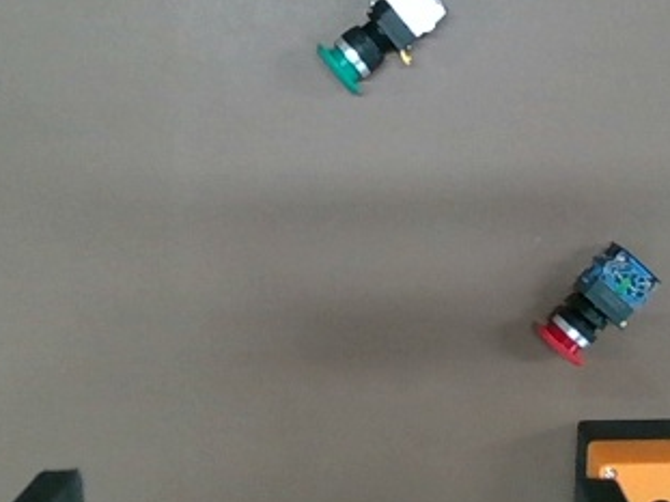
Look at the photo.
The distance between the camera and the red-capped button at pixel (591, 307) comes out to 53.6 cm.
Ranking the green-capped button at pixel (382, 35) and the spot at pixel (177, 429) by depth, the farther comes out as the spot at pixel (177, 429).
The Euclidean distance from the green-capped button at pixel (382, 35) to the red-capped button at pixel (591, 307) measures 22.0 cm.
The range from the camera to the orange box at pixel (655, 485) is 51.4 cm.
Relative to the camera, the spot at pixel (194, 367) sits at a depth of 58.0 cm.
Measured from the camera, the spot at pixel (382, 431) is 58.4 cm away.
